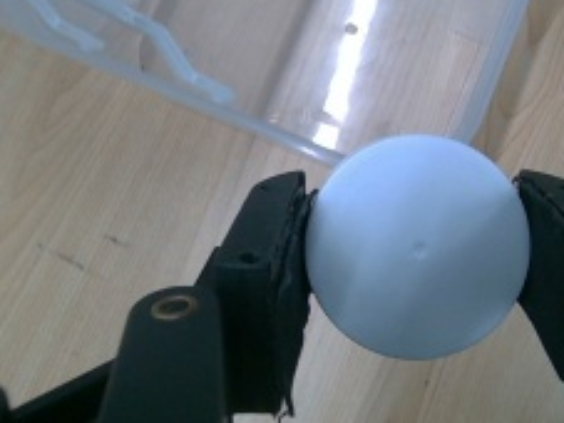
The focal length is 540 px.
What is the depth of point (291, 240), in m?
0.087
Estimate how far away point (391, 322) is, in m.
0.088
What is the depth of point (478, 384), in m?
0.275
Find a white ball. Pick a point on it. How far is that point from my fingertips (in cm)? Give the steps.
Where the fingertips would meet: pixel (401, 220), depth ≈ 11.4 cm
White ball: pixel (418, 237), depth ≈ 8.8 cm
Forward = object depth - fingertip depth = 8.8 - 11.4 = -2.6 cm
Right of the fingertips ≈ 0.1 cm
Down from the fingertips ≈ 0.1 cm
Straight-line distance = sqrt(forward^2 + right^2 + down^2) = sqrt((-2.6)^2 + 0.1^2 + 0.1^2) = 2.6 cm
